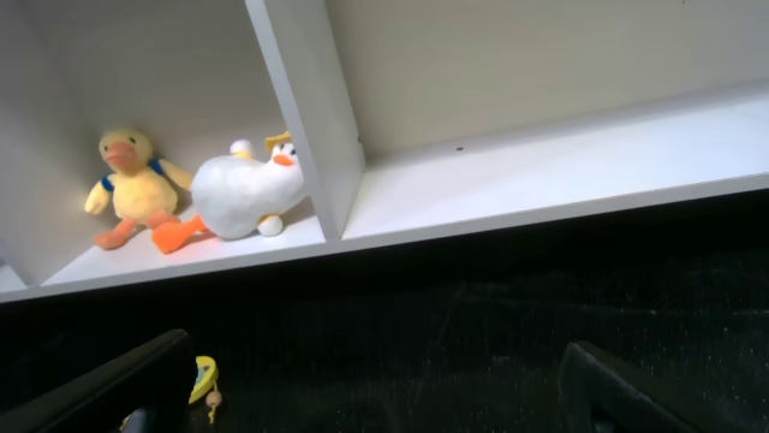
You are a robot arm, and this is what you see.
The white duck plush near (246, 190), relative to the gripper: left side or right side? Answer in JSON.
Answer:
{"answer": "left"}
Sideways adjustment for the yellow duck plush near (145, 199) (m)? Answer in JSON. Use signs: + is left.
Answer:
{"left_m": 0.27}
After going 0.16 m forward, am I still short of the white duck plush near (246, 190)? Answer in JSON.
Answer:
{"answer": true}
Tell me whether the jaws would still fall short of the yellow duck plush near (145, 199) once pushed 0.6 m along their axis. Answer in JSON.
Answer:
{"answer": false}
